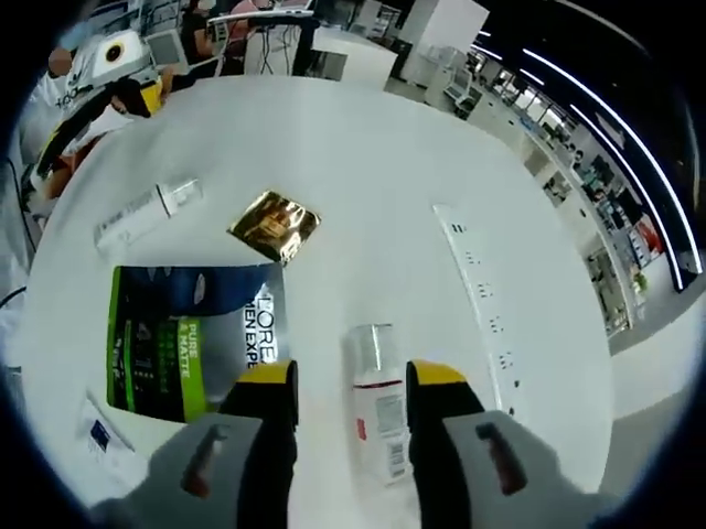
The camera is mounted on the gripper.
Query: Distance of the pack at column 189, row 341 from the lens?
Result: It's 126 millimeters away.
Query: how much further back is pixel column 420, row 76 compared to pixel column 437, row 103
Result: Something like 431 millimeters.
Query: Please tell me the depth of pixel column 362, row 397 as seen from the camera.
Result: Estimated at 128 millimeters.
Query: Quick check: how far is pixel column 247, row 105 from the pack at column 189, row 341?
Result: Somewhere around 375 millimeters.
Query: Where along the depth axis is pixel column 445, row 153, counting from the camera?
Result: The camera is 382 millimeters from pixel column 445, row 153.
